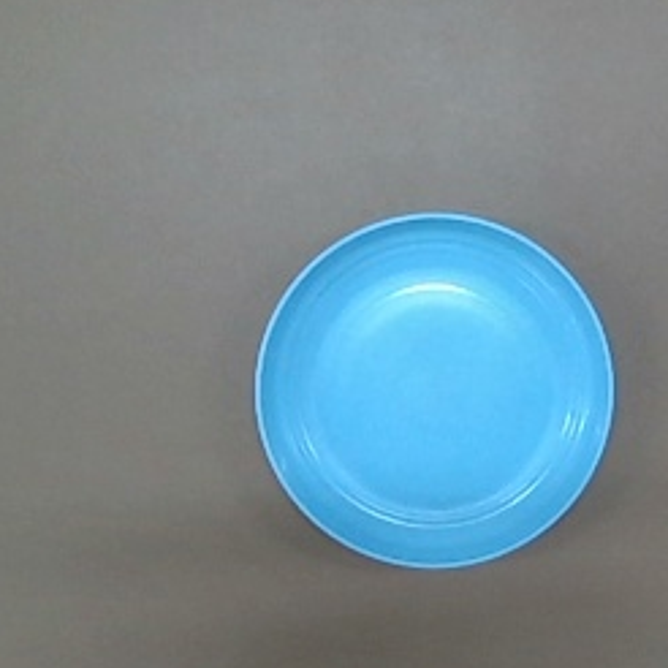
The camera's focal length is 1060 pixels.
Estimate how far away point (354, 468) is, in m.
0.60
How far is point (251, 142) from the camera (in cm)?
58.7
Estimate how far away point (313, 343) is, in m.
0.59
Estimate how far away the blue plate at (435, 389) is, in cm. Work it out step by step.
True size ≈ 19.9 cm
Edges: (253, 392), (615, 392)
Size in the image = 615 - 253 = 362 px
Distance = focal length * true size / size in the image = 1060 * 19.9 / 362 = 58.3 cm
